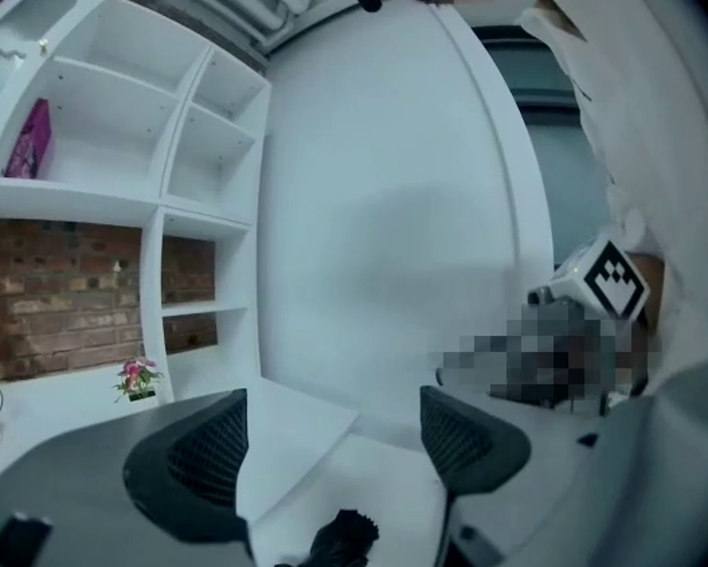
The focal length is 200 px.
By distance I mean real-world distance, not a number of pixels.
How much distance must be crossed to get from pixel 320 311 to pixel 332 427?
1.311 ft

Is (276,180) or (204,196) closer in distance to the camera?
(204,196)

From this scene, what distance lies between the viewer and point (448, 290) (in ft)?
1.763

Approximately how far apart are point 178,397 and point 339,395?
0.527 m

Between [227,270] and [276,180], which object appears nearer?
[227,270]

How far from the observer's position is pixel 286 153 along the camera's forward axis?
0.790 metres

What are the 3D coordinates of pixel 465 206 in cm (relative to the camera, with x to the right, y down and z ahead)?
(31.0, -21.3, 51.2)

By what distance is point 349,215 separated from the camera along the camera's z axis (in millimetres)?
661

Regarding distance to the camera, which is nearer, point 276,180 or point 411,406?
point 411,406

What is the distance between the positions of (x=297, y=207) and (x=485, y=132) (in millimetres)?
696

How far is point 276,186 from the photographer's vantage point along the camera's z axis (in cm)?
81.3

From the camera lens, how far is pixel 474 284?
50.6cm

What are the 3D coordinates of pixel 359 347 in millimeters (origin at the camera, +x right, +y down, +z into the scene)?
(19, 210, 649)

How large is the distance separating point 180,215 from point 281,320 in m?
0.536

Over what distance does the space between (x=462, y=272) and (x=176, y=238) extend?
0.987 metres

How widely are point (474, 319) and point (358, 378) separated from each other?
0.411 meters

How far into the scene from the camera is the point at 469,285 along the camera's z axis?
513 millimetres

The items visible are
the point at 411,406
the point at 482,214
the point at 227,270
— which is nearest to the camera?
the point at 482,214

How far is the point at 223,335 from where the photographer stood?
26.64 inches

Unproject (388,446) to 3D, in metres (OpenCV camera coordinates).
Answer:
(0.084, 0.364, 0.379)

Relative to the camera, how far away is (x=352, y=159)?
0.657 metres

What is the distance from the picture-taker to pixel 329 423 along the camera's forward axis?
402mm

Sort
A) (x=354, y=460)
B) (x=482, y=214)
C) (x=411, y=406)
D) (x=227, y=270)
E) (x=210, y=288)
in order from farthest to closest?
(x=210, y=288) > (x=227, y=270) > (x=411, y=406) > (x=482, y=214) > (x=354, y=460)
